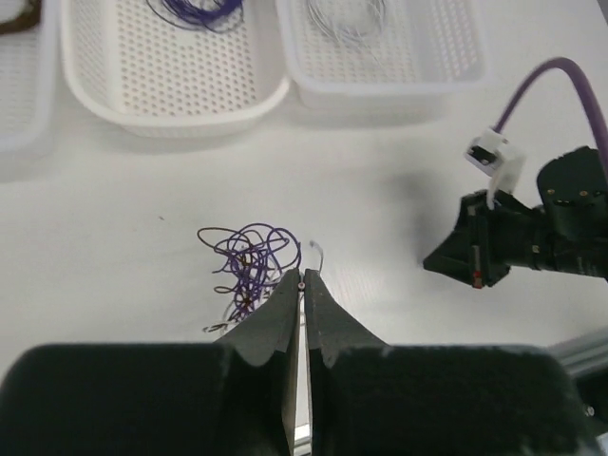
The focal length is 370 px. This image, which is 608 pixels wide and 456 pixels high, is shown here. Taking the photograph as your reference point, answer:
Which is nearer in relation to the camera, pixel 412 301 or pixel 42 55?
pixel 42 55

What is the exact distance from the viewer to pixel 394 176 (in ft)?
1.699

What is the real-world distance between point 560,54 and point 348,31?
14.98 inches

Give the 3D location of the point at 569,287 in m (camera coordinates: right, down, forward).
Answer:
(0.380, 0.077, 0.532)

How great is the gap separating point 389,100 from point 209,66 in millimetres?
244

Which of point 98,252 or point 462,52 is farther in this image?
point 462,52

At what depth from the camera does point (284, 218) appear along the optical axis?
0.475 metres

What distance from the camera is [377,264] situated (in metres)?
0.485

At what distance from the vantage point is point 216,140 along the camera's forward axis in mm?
480

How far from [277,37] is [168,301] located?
1.077 feet

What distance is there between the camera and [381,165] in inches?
20.37

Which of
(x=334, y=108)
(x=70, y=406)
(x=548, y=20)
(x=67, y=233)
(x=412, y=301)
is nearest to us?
(x=70, y=406)

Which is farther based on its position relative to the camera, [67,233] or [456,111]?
[456,111]

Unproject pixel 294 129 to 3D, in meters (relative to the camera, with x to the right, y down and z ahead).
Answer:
(-0.015, -0.141, 0.505)

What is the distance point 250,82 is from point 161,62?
0.117 m

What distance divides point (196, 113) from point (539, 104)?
53.7 cm

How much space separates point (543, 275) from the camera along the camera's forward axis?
52.8cm

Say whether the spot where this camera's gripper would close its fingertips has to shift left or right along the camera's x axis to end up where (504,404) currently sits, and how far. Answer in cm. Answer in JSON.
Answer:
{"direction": "right", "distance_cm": 1.8}

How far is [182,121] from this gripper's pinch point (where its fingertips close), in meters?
0.300

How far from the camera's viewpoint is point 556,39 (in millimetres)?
640

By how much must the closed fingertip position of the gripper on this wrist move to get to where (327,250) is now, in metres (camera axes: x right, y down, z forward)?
(0.028, 0.004, 0.327)

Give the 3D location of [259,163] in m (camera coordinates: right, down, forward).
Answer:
(-0.060, -0.091, 0.485)

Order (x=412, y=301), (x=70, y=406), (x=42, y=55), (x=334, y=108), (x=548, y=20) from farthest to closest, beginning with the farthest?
(x=548, y=20) → (x=334, y=108) → (x=412, y=301) → (x=42, y=55) → (x=70, y=406)

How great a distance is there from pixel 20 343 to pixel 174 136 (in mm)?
282

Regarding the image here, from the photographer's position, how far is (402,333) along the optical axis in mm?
471

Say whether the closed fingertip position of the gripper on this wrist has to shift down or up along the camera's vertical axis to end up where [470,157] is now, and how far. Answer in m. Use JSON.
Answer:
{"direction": "up", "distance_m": 0.097}

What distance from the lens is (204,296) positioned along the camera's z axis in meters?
0.436
